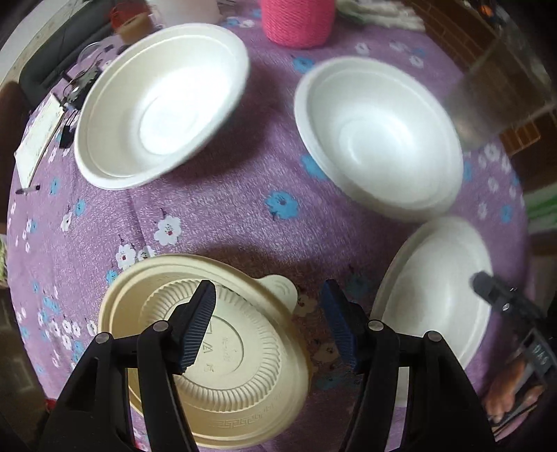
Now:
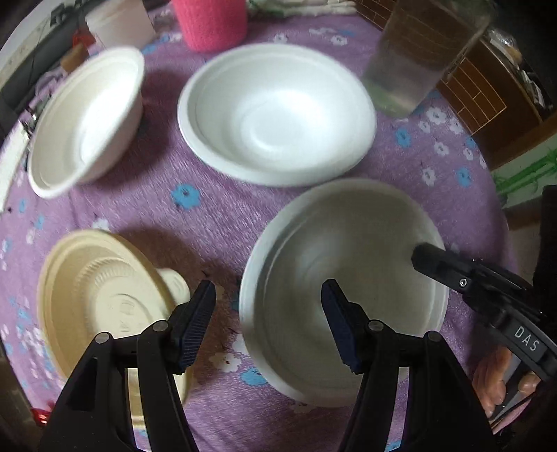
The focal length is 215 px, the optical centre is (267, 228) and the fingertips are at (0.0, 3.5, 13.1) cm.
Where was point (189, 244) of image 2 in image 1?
[286, 257]
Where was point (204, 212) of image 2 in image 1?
[303, 225]
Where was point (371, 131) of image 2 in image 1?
[459, 179]
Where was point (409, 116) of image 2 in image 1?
[472, 151]
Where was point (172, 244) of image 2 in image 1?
[265, 255]
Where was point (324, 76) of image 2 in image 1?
[421, 107]
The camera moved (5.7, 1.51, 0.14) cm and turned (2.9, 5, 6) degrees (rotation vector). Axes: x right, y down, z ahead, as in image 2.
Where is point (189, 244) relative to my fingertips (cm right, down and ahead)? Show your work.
In image 1: (286, 257)
Lens distortion: small
With the camera's turn undone = (286, 257) rotated by (-2.9, -5, -6) degrees = (271, 267)
Parallax in x = 271 - 189 = 82 px
Pixels from centre = 271 - 267 = 4 px
Depth = (focal length * move right - pixels from centre * move ahead) / parallax = (215 * 5.7 - 4 * 0.14) / 82 = (1225.5 - 0.56) / 82 = 1224.94 / 82 = 14.9 cm
Right of the camera ~ -5.7 cm
Down from the camera ~ 1.2 cm
Offset = (right, down, depth) - fingertips = (-5.7, 1.2, 14.9) - (0.0, 3.5, 13.1) = (-5.7, -2.3, 1.8) cm
Between the fingers? no
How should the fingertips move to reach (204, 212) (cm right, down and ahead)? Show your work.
In image 1: (303, 225)
Lens distortion: small
With the camera's turn undone = (303, 225) rotated by (-2.9, -5, -6) degrees = (284, 233)
Parallax in x = 284 - 204 = 80 px
Pixels from centre = 284 - 267 = 17 px
Depth = (focal length * move right - pixels from centre * move ahead) / parallax = (215 * 5.7 - 17 * 0.14) / 80 = (1225.5 - 2.38) / 80 = 1223.12 / 80 = 15.3 cm
Right of the camera ~ -4.7 cm
Down from the camera ~ -1.2 cm
Offset = (right, down, depth) - fingertips = (-4.7, -1.2, 15.3) - (0.0, 3.5, 13.1) = (-4.7, -4.7, 2.2) cm
Between the fingers? no
